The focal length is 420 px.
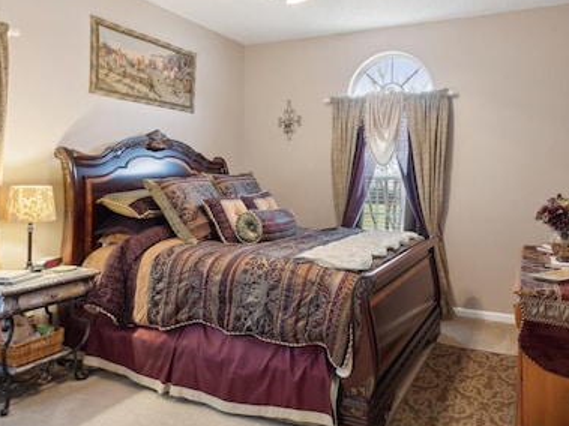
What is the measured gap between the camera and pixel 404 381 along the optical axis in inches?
108

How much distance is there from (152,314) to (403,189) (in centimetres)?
264

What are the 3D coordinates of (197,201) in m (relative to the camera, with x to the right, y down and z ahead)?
(-0.65, -0.10, 3.46)

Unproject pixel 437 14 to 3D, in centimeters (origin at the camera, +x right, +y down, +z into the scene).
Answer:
(145, -188, 369)

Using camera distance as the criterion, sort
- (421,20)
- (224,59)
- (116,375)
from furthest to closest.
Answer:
(224,59) > (421,20) > (116,375)

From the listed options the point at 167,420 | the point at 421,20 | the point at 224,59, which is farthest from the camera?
the point at 224,59

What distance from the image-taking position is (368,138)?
4.22 meters

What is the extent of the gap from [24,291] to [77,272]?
1.08 feet

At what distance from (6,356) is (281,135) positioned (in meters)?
3.15

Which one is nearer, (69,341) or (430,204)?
(69,341)

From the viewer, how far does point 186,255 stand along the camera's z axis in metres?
2.84

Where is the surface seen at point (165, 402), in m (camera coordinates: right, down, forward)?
(-0.66, 1.10, 2.73)

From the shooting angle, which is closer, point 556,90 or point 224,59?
point 556,90

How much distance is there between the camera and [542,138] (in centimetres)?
345

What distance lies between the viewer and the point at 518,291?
72.3 inches

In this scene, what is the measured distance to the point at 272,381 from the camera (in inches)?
94.1

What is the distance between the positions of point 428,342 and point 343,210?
1687 millimetres

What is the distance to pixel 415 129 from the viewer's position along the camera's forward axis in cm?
394

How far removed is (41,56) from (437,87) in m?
3.28

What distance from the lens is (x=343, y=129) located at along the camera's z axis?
439cm

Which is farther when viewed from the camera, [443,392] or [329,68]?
[329,68]

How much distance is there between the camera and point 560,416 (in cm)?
180

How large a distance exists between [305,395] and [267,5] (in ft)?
10.5
